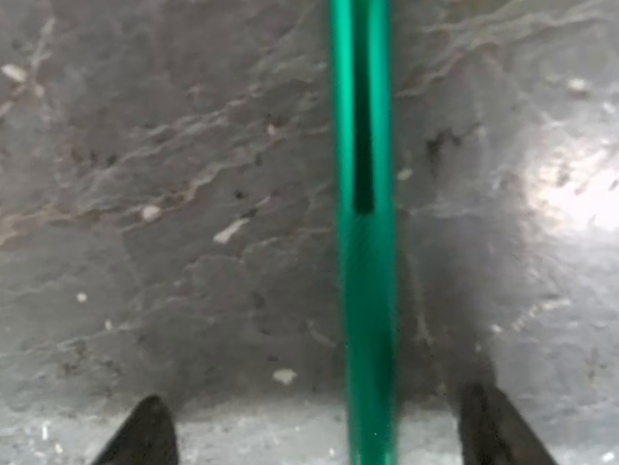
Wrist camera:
<question>Depth estimate for the spot at (193, 147), please.</question>
<answer>83 millimeters</answer>
<question>Depth estimate for the spot at (480, 128), please.</question>
<answer>78 millimeters</answer>
<question>Depth estimate for the spot at (191, 28), please.</question>
<answer>74 millimeters</answer>
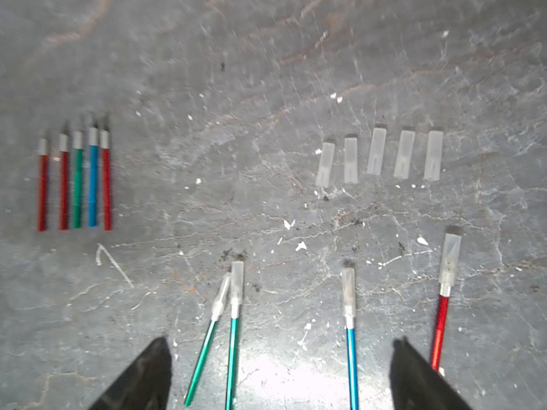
<question>Depth estimate for the spot at (151, 95), please.</question>
<answer>358 millimeters</answer>
<question>Depth estimate for the spot at (47, 317), please.</question>
<answer>411 millimeters</answer>
<question>Depth estimate for the spot at (131, 155), please.</question>
<answer>368 millimeters</answer>
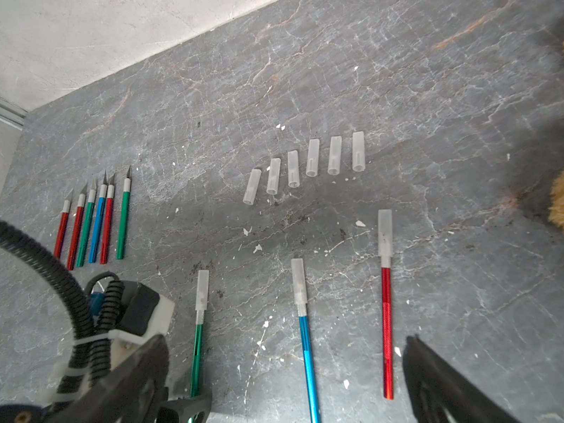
<question>Depth estimate for the spot at (387, 382), please.</question>
<answer>187 millimeters</answer>
<question>Depth estimate for the spot at (249, 158), please.</question>
<answer>297 millimeters</answer>
<question>Depth estimate for the spot at (48, 87), please.</question>
<answer>535 millimeters</answer>
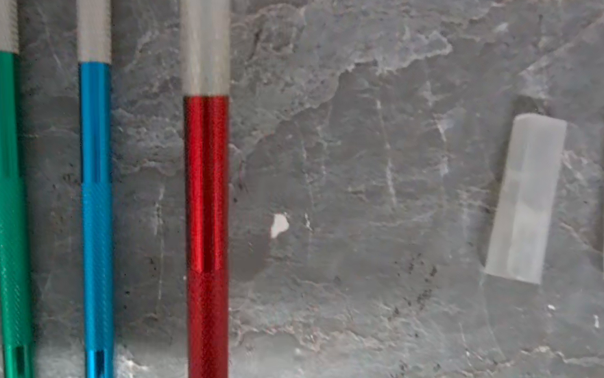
<question>Depth estimate for the spot at (373, 347), please.</question>
<answer>133 millimeters</answer>
<question>Depth estimate for the spot at (393, 317), please.</question>
<answer>133 millimeters</answer>
<question>Depth estimate for the spot at (454, 336), please.</question>
<answer>138 millimeters</answer>
